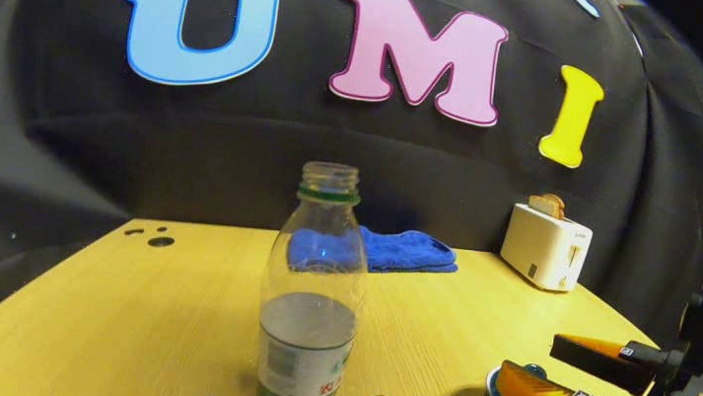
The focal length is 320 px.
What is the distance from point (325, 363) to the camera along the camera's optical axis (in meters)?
0.159

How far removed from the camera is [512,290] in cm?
54.3

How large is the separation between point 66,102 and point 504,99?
36.12 inches

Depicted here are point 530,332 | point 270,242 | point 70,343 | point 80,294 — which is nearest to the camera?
point 70,343

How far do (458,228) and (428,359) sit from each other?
448 mm

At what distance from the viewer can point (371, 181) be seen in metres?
0.626

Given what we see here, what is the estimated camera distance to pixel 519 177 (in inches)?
27.07

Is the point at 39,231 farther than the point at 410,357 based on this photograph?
Yes

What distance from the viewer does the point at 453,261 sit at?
0.582 meters

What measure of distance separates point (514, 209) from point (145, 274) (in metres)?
0.794

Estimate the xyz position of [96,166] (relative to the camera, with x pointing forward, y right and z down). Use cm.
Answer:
(49.5, -51.1, -10.6)

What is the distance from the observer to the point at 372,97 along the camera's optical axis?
0.560 m

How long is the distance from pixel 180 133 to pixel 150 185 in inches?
5.47

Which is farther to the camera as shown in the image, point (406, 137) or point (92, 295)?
point (406, 137)

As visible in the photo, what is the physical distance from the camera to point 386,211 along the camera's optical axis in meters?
0.656

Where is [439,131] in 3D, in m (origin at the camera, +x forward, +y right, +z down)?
(0.612, 0.179, -0.155)

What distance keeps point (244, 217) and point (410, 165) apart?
0.356 m

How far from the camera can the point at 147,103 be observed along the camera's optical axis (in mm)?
484

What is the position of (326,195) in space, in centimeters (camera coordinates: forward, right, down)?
(14.9, -1.1, -0.2)

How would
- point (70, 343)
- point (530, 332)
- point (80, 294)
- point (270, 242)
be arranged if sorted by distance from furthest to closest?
point (270, 242) → point (530, 332) → point (80, 294) → point (70, 343)

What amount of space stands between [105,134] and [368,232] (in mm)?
588

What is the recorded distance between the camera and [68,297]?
0.269m

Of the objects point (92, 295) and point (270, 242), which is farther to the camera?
point (270, 242)
